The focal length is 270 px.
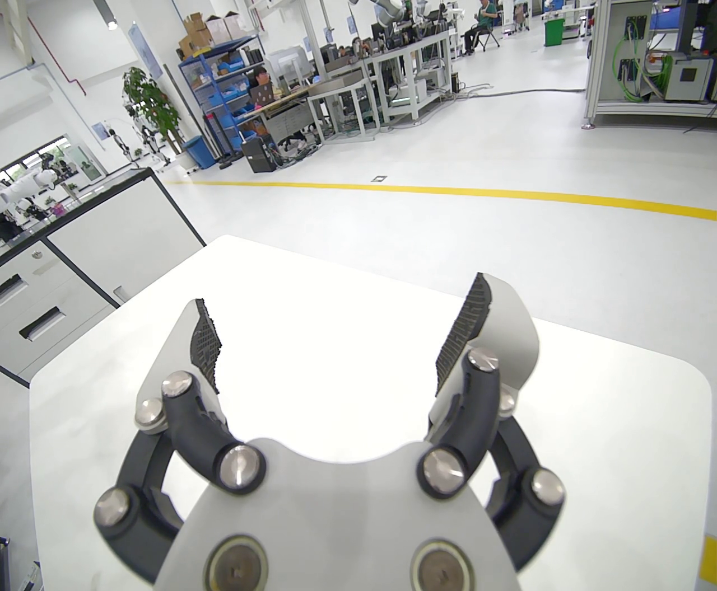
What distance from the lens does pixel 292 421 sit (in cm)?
32.7

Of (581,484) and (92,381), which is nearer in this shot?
(581,484)

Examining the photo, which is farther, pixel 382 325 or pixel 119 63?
pixel 119 63

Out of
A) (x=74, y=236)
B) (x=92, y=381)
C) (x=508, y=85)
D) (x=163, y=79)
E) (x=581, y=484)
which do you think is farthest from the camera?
(x=163, y=79)

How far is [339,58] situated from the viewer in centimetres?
342.1

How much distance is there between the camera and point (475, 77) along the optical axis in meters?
4.22

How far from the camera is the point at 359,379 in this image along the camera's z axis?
34.4cm

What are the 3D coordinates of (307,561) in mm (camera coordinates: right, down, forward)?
(-7, 51, 46)

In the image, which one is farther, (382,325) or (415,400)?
(382,325)

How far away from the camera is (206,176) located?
14.689 ft

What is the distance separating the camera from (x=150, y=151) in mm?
5286

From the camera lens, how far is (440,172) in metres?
2.15

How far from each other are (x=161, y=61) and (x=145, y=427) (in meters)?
5.82

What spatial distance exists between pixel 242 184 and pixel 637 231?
3755 mm

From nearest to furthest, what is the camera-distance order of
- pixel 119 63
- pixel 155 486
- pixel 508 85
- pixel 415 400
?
pixel 155 486 < pixel 415 400 < pixel 508 85 < pixel 119 63

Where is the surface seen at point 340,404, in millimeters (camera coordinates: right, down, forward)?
(-10, 148, 327)

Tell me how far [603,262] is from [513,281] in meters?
0.39

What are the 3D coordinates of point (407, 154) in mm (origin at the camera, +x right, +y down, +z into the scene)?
(579, -1280, 2625)

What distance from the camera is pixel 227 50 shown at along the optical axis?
407.2 centimetres

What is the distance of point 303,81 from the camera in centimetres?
341.0

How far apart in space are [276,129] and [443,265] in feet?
10.31

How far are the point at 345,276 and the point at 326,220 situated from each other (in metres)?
1.67

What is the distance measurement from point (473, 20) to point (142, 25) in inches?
255.91
